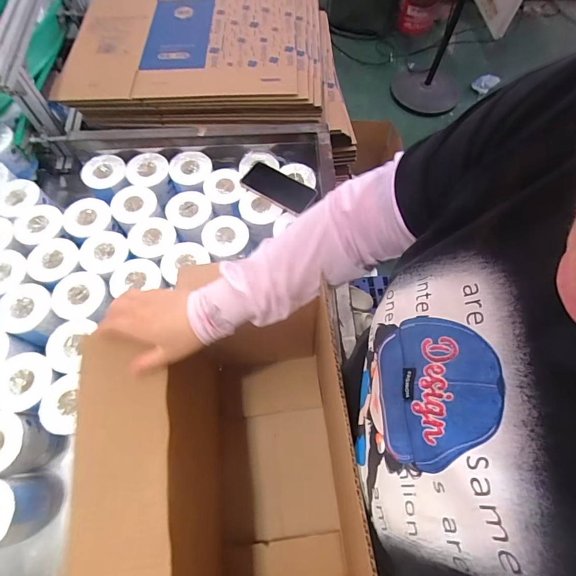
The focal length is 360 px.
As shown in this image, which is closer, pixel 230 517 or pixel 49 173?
pixel 230 517

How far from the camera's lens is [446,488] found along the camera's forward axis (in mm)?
198

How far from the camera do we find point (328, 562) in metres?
0.620

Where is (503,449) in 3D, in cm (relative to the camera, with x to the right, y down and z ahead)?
(10.5, 7.8, 18.2)

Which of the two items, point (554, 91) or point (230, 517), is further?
point (230, 517)

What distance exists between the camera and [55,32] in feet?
3.377

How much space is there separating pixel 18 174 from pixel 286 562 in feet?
3.349

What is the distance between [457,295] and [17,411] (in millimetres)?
720

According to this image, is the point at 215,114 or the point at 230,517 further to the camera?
the point at 215,114

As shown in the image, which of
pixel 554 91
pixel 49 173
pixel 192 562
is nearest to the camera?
pixel 554 91

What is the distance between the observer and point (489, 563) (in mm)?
173

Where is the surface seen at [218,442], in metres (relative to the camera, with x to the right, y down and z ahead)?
(-0.132, 0.290, 0.701)

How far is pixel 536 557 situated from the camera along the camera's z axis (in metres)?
0.152

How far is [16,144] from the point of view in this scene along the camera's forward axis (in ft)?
2.740

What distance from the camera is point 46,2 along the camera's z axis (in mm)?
948

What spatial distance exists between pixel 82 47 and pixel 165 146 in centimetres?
36.5

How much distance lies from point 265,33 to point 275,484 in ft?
3.640

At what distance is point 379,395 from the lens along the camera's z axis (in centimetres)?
26.7

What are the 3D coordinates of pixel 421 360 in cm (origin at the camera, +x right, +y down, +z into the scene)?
(8.7, 4.7, 23.9)

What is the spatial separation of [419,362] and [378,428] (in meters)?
0.060

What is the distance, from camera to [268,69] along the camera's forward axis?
90.3cm

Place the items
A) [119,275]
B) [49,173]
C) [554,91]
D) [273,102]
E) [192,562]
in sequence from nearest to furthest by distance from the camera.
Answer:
[554,91], [192,562], [119,275], [273,102], [49,173]

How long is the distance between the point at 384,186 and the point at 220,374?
1.739 ft
